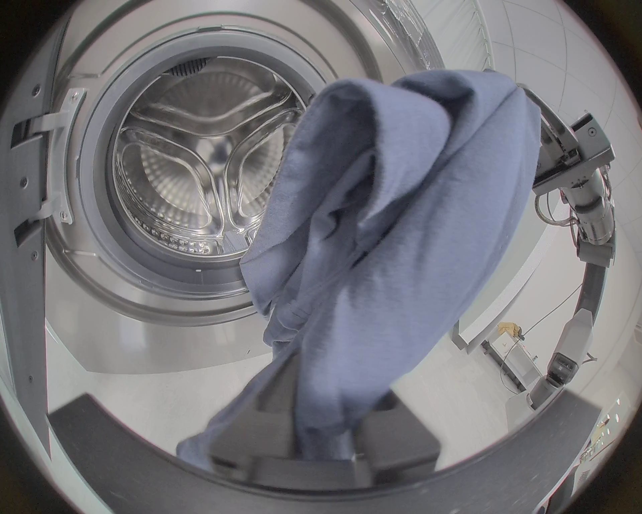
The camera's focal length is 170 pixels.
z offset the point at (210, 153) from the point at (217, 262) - 5.0 centimetres
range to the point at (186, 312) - 22.5 centimetres
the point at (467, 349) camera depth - 129.9 centimetres
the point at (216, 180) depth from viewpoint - 38.0 centimetres
